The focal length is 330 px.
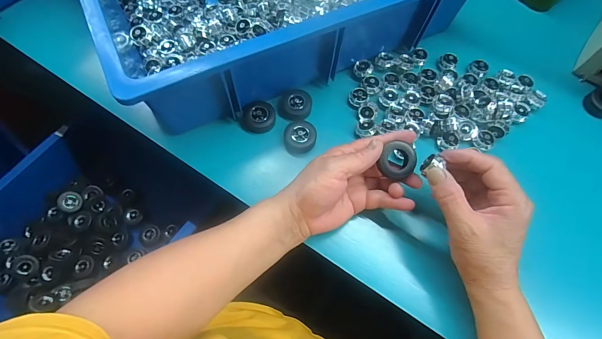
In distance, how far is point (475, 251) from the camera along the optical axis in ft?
0.888

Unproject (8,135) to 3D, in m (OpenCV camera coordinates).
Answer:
(-0.870, -0.102, 0.970)

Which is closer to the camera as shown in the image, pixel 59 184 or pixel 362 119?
pixel 362 119

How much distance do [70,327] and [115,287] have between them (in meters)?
0.039

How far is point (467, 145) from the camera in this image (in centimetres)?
40.1

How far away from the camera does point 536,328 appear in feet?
0.890

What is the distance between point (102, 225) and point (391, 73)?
0.521 meters

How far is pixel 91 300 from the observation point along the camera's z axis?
10.28 inches

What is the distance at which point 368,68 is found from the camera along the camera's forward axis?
0.426m

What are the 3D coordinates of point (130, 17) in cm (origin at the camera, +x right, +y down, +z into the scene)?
(-23.1, -20.5, 44.1)

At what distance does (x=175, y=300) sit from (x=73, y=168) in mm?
442

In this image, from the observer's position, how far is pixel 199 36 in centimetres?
41.3

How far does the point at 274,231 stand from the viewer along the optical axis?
0.990 feet

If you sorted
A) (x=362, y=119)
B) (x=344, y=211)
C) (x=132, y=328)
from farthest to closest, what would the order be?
(x=362, y=119) → (x=344, y=211) → (x=132, y=328)

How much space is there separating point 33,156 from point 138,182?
6.32 inches

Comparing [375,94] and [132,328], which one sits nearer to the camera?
[132,328]

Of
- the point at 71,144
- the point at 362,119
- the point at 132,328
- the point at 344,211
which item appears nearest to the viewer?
the point at 132,328

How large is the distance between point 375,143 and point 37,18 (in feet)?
1.729

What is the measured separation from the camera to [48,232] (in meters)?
0.533

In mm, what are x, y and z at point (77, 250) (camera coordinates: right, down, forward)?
(-375, 135, 546)

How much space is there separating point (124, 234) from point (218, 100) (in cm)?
36.2

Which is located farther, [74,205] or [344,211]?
[74,205]

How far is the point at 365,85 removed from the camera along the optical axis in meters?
0.421
